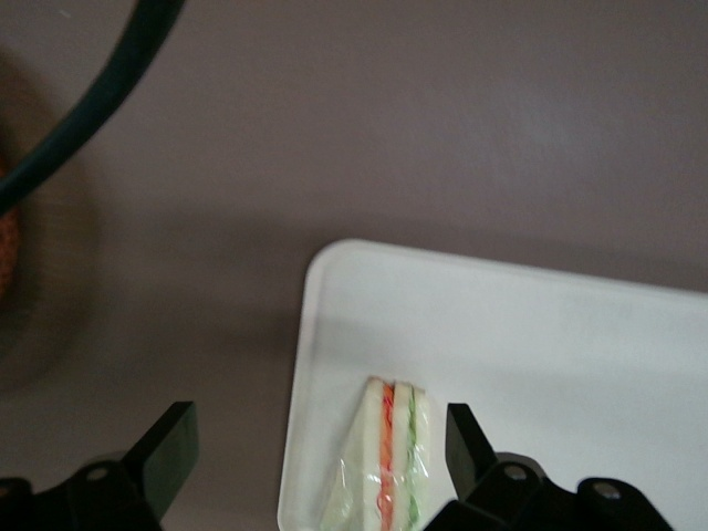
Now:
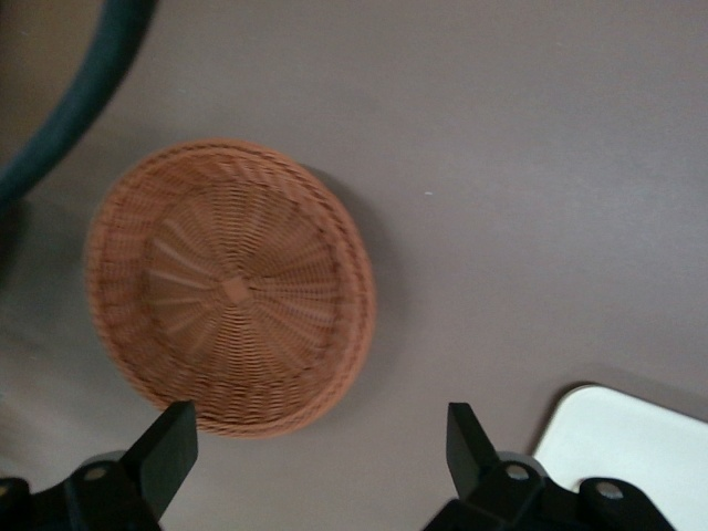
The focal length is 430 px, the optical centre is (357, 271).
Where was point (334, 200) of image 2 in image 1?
out of view
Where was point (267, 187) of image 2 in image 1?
out of view
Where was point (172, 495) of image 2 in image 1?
on the gripper
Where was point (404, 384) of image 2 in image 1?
[118, 297]
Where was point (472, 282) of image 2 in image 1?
[160, 133]
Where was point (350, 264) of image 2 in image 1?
out of view
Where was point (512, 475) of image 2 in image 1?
on the gripper
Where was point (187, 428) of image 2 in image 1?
on the gripper
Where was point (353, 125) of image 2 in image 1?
out of view
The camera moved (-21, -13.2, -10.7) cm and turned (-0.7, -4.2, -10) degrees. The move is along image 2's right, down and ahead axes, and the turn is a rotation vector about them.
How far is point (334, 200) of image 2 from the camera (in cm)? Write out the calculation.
Same point in image 1: out of view, so can't triangulate
Estimated depth ~ 36.5 cm
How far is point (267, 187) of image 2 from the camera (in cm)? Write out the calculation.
Same point in image 1: out of view, so can't triangulate
Estimated depth ~ 41.4 cm
